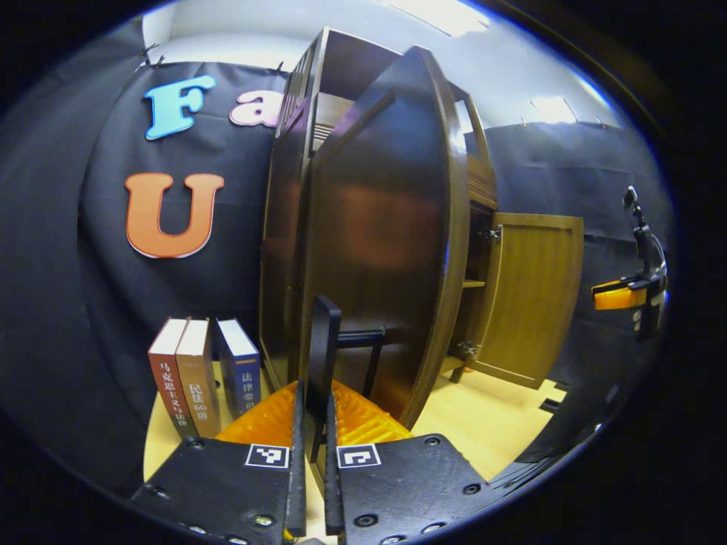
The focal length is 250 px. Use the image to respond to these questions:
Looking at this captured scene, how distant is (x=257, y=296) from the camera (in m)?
0.692

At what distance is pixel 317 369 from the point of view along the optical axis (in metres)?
0.113

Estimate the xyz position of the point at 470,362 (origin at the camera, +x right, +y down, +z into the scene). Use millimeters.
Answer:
(328, 291, 624)

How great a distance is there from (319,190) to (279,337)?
283mm

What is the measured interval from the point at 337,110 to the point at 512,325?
655 mm

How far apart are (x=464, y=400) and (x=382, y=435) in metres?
0.668

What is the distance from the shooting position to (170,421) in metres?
0.258

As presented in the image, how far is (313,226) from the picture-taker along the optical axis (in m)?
0.287

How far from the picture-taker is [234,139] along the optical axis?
580 mm

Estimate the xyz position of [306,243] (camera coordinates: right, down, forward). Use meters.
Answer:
(-0.074, -0.044, 0.309)

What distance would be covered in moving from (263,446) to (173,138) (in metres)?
0.857

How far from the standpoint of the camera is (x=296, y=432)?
0.075 metres

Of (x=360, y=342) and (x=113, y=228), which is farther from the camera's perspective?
(x=113, y=228)

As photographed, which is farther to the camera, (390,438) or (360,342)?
(360,342)

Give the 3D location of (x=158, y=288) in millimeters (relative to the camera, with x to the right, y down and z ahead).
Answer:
(-580, 49, 511)

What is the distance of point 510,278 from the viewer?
1.802 feet

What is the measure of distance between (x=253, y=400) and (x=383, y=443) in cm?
32.6

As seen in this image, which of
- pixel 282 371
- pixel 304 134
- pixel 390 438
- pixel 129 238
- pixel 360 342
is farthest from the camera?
pixel 129 238

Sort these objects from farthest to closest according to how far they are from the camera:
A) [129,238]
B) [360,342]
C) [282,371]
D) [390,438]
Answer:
[129,238]
[282,371]
[360,342]
[390,438]

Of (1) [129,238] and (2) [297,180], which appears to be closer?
(2) [297,180]

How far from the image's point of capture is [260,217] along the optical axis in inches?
26.36

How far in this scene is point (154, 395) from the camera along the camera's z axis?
0.504m

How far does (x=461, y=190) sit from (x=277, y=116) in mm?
861
